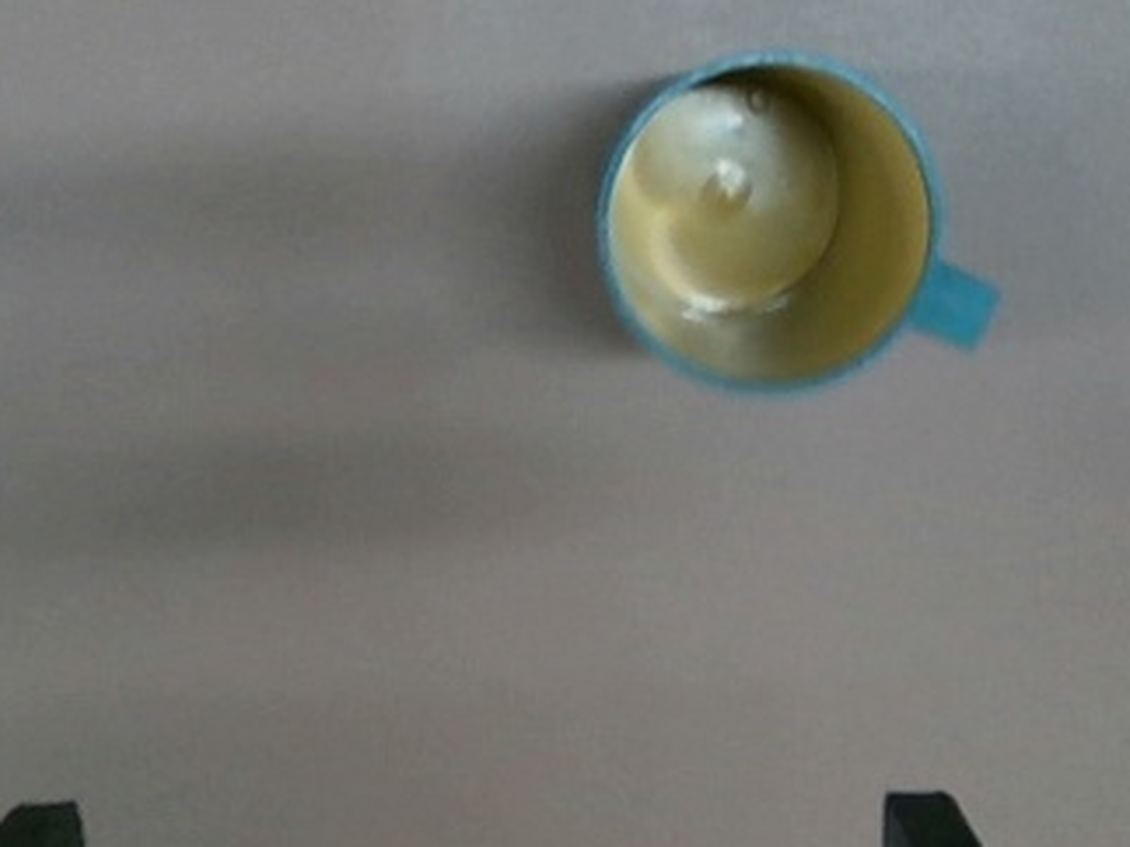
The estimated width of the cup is 0.100 m.
